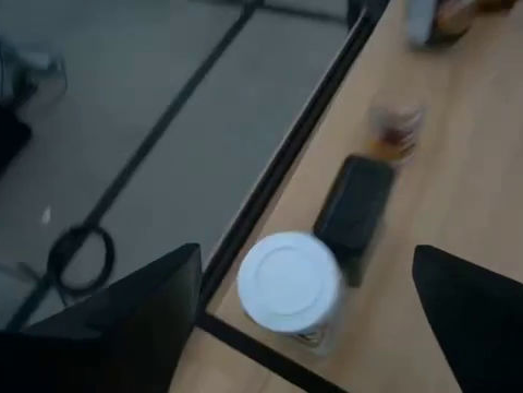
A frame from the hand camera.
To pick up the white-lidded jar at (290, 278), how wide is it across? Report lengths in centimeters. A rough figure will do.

about 5 cm

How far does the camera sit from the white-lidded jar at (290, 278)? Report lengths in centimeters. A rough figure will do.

about 15 cm

